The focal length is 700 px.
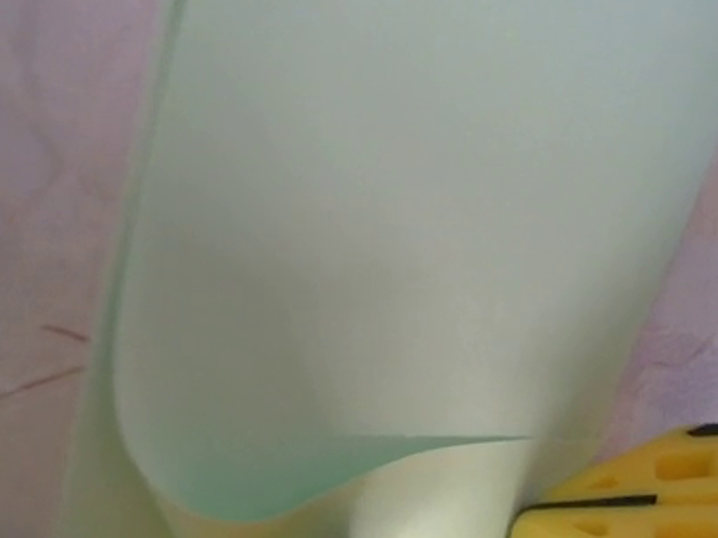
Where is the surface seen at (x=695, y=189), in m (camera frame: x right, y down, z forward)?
(0.059, -0.014, 0.125)

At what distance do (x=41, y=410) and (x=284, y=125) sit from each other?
0.03 m

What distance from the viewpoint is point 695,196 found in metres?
0.13

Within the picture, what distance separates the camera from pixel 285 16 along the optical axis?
6.5 cm

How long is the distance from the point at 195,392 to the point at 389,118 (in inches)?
1.40

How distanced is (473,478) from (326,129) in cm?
6.2

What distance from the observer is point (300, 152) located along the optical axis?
0.07 metres

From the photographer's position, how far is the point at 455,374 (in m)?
0.10

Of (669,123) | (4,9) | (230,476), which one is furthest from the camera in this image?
(669,123)

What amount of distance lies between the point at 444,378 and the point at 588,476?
4.8cm

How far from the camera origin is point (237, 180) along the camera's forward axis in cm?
6.7

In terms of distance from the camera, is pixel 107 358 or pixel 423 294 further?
pixel 423 294

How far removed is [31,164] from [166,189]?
12mm

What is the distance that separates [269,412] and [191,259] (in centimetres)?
2.1

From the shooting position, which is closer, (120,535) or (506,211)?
(120,535)

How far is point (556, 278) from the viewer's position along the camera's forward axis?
106mm

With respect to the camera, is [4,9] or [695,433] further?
[695,433]

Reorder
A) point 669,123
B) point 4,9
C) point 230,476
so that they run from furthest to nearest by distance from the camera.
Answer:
point 669,123
point 230,476
point 4,9

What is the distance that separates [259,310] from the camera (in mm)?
72

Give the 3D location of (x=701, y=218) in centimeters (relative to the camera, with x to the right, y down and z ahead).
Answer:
(6.3, -0.9, 13.0)

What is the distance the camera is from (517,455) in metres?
0.11

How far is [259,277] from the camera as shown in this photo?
0.233ft

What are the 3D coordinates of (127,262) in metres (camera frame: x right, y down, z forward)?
(-0.021, -0.001, 0.062)
